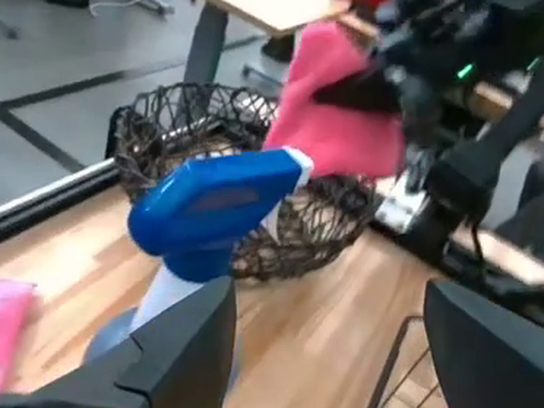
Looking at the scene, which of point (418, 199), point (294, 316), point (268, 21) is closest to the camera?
point (294, 316)

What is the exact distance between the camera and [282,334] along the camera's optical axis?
509 mm

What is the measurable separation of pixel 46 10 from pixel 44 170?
5.451 ft

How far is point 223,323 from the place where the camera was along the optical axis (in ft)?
0.29

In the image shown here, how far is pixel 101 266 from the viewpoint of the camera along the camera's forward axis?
50.4 centimetres

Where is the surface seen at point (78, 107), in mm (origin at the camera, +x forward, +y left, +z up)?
(2350, 937, 466)

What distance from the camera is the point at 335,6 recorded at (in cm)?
182.3

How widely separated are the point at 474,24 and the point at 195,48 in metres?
1.59

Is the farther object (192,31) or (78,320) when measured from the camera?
(192,31)

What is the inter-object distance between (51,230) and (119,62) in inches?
101.13

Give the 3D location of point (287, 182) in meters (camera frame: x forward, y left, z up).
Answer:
(0.237, -0.008, 0.011)

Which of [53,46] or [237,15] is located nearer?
[237,15]

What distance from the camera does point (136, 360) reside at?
67 millimetres

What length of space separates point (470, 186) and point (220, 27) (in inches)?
55.50

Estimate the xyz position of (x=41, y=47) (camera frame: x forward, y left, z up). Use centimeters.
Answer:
(268.1, 126.6, 86.0)

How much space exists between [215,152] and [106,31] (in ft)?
9.25

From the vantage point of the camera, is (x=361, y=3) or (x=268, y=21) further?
(x=361, y=3)

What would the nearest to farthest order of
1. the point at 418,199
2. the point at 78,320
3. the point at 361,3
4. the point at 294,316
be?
the point at 78,320, the point at 294,316, the point at 418,199, the point at 361,3

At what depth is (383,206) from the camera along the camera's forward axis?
73.4cm

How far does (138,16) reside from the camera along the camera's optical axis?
11.411 feet

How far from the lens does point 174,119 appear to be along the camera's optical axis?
655mm

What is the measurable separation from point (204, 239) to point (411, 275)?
1.645 ft

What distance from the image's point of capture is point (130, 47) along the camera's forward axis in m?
3.06
